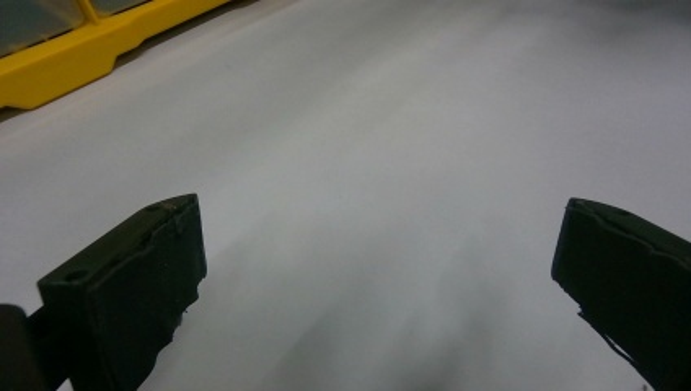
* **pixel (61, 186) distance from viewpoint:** 16.9cm.
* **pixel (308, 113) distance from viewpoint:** 20.7cm.
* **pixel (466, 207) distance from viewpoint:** 16.9cm.
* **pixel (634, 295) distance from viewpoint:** 6.7cm.
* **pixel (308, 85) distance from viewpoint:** 22.5cm.
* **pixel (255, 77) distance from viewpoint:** 22.8cm.
